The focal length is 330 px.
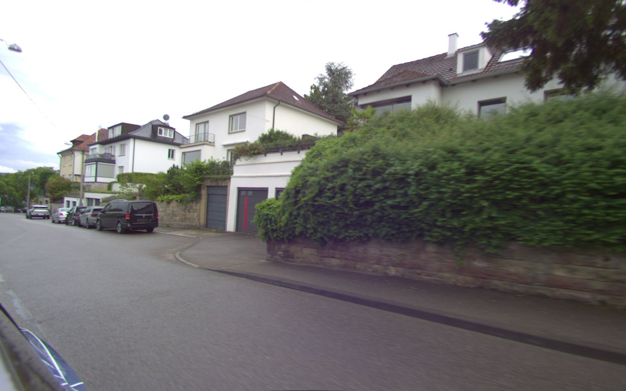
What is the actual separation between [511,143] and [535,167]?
458 millimetres

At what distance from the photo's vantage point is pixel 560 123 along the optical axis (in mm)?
5027

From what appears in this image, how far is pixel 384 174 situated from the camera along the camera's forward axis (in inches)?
238

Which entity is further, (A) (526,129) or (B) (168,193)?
(B) (168,193)

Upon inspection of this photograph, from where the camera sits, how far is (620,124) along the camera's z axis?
441 centimetres

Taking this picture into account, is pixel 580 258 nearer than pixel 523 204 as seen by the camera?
Yes

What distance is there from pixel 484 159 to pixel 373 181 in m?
1.85

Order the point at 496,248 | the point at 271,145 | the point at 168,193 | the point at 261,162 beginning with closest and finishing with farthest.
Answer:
the point at 496,248 → the point at 261,162 → the point at 271,145 → the point at 168,193

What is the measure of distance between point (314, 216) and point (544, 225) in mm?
4041

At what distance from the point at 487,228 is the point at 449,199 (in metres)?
0.69

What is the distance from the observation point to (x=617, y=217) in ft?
13.1

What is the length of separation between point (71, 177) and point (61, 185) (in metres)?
15.3

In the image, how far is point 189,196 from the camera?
75.7 ft

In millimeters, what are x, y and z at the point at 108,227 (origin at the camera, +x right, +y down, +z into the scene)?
(-11934, 1944, 19478)

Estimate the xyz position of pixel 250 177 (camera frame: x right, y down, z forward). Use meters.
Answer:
(-3.17, -0.93, 17.85)

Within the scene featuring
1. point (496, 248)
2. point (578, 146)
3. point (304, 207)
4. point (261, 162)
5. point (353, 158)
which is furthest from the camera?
point (261, 162)

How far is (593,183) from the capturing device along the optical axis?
13.6 feet

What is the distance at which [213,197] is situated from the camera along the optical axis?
20.8 m

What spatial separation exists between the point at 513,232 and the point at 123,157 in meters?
52.4

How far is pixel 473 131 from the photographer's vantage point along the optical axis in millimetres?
5805

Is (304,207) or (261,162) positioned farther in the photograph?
(261,162)

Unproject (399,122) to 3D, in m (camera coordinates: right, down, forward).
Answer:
(2.51, -1.92, 8.96)

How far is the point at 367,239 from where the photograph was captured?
6.35 metres
